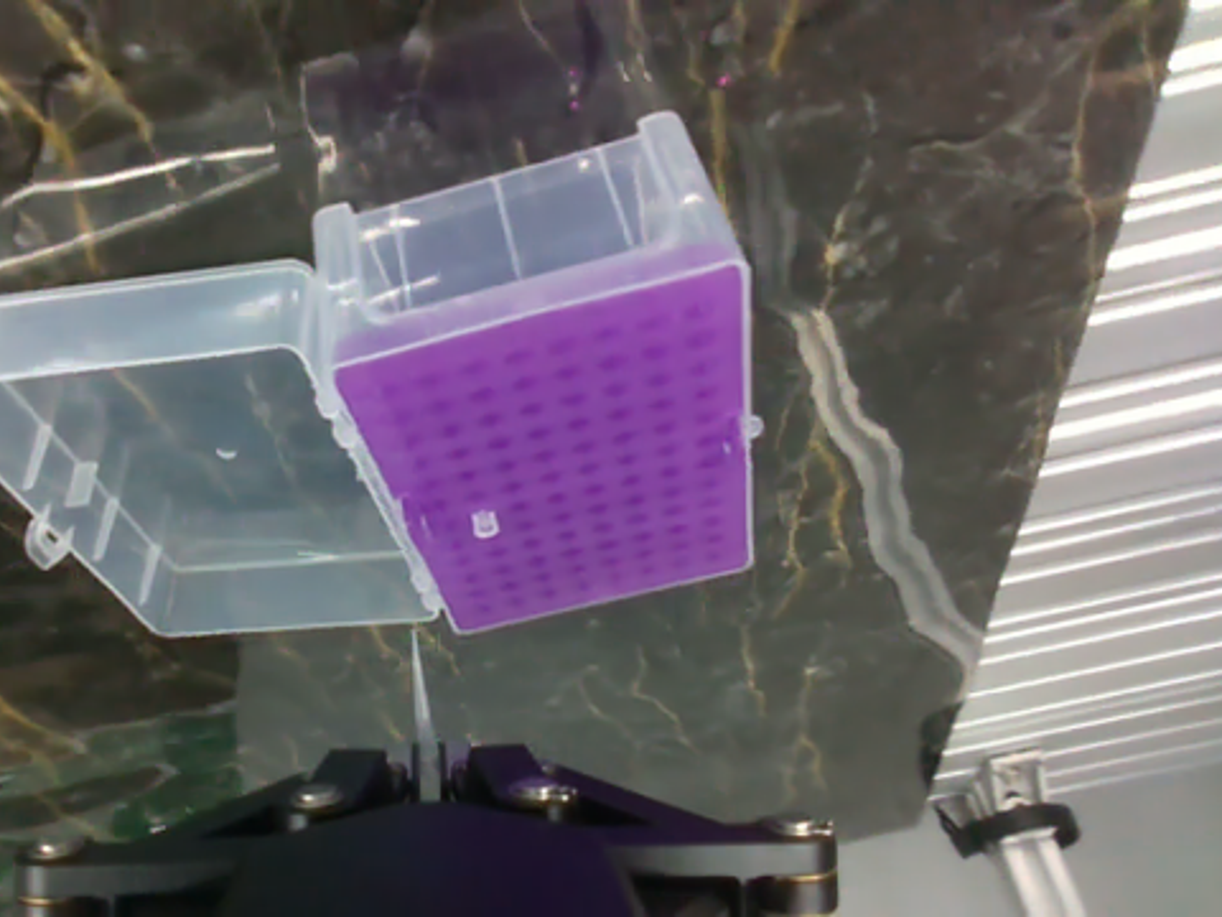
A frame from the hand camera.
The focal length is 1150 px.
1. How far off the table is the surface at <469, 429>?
Around 0.045m
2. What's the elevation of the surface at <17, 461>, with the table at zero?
Around 0.016m
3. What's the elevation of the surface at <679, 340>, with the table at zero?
Around 0.045m
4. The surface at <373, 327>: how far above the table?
Around 0.038m
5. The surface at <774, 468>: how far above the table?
Around 0.000m
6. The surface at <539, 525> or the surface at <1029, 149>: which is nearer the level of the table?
The surface at <1029, 149>
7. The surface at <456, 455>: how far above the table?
Around 0.045m
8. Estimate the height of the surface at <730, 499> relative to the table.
Around 0.046m
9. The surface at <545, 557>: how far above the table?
Around 0.045m
